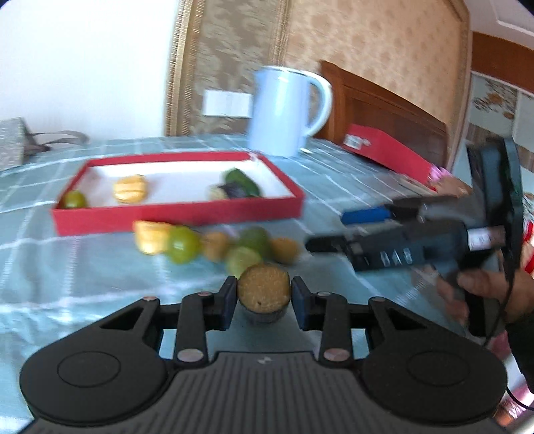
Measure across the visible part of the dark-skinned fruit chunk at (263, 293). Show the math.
True span: about 3.5 cm
Edge pixels: (263, 263), (263, 322)
Span in the image = 322 - 263 = 59 px
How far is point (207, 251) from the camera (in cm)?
21.8
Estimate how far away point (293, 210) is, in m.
0.321
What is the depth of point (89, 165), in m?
0.340
